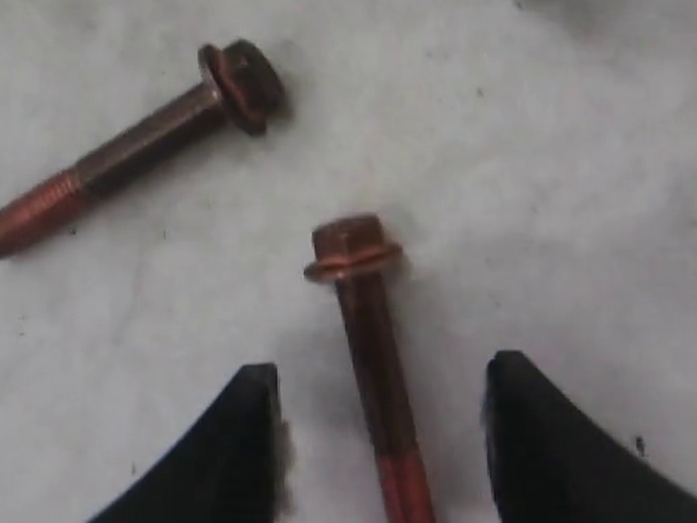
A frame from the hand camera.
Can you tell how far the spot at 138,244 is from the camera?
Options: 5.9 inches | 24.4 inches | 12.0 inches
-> 5.9 inches
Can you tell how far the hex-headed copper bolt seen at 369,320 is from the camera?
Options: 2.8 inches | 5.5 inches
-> 5.5 inches
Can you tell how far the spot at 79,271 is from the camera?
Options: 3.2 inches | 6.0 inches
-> 6.0 inches
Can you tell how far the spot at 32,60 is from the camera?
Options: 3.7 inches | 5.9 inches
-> 5.9 inches
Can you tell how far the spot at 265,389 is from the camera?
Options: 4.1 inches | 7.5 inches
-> 4.1 inches
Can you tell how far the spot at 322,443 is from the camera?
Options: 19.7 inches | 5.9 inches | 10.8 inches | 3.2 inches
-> 5.9 inches
